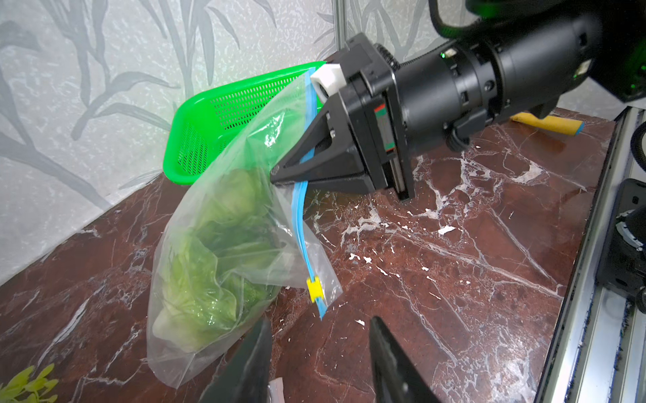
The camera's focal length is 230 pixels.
Q: Tell me how to nudge the arm so it's aiming right at the blue zip strip near (310, 94). (in cm)
A: Left by 1.1cm and up by 7.5cm.
Q: 10cm forward along the gripper axis — would that still leave it short of the blue zip strip near (310, 94)? (yes/no)
A: Yes.
